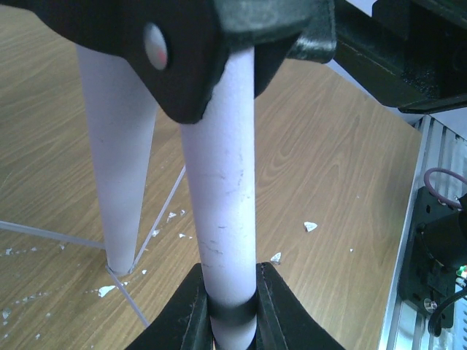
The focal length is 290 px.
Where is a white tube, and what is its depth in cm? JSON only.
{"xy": [220, 142], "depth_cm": 4.9}
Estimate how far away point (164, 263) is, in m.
0.273
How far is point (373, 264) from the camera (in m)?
0.352
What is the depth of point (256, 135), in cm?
39.3
